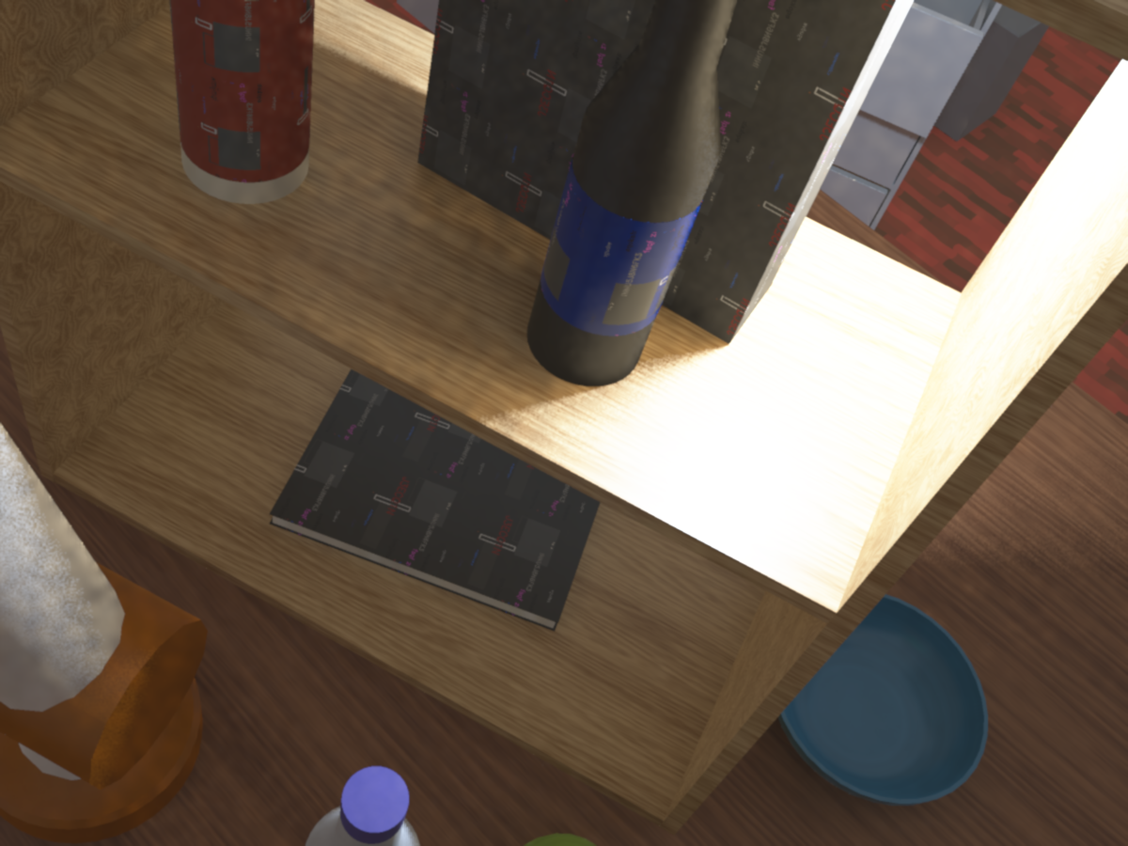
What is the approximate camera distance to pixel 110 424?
0.875m

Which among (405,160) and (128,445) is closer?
(405,160)

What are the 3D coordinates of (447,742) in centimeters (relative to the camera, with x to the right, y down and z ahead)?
(-7.8, 21.4, 79.7)

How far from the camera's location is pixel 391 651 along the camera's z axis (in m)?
0.814

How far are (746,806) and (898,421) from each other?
328 mm

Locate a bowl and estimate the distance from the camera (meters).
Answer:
(892,711), 0.873 meters

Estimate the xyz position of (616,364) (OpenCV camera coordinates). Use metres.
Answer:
(0.026, -0.029, 0.584)

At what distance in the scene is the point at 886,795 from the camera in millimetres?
814

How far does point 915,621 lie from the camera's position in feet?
2.905

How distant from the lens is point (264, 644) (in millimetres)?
811

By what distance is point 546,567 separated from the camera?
0.861 m

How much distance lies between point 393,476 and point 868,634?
37.5cm

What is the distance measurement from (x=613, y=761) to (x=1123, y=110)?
51.2 cm

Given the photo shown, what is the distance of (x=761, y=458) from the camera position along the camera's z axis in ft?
1.934

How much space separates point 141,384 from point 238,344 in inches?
3.20

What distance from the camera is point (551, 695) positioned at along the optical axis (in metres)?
0.819

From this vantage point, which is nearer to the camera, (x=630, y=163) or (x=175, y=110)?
(x=630, y=163)

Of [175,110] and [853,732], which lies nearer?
[175,110]
